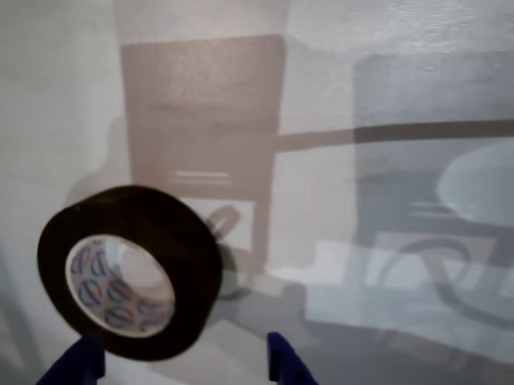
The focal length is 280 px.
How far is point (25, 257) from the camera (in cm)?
14.2
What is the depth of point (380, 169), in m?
0.085
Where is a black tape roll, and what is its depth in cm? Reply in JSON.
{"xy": [143, 216], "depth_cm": 9.5}
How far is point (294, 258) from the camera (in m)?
0.103
